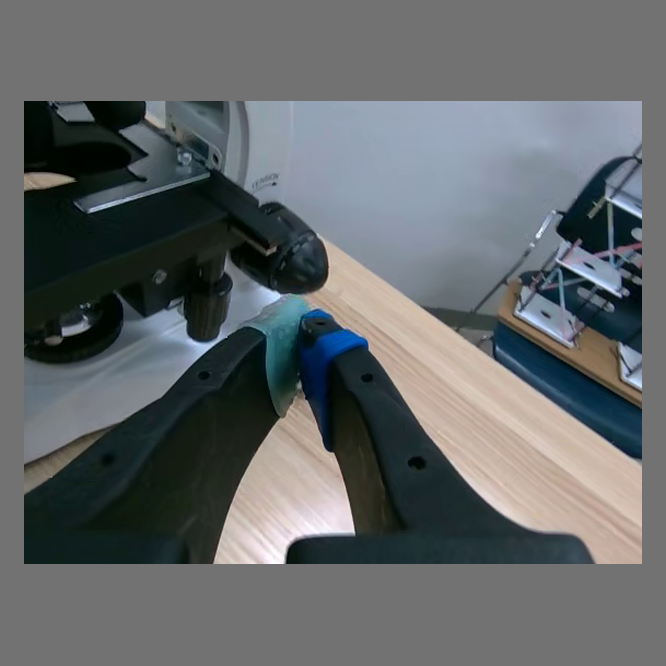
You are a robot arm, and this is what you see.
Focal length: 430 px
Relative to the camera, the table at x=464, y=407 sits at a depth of 42.7 cm.
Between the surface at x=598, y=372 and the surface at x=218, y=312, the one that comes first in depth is the surface at x=218, y=312.
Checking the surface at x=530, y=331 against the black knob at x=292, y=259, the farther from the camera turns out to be the surface at x=530, y=331.
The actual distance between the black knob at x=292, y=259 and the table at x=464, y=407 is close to 24.7 cm.
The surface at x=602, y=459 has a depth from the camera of 43.2 cm.
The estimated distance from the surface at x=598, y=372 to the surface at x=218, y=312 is 103.2 cm.
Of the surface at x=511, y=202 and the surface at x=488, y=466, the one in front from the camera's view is the surface at x=488, y=466.
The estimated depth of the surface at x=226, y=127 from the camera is 23.7 cm.
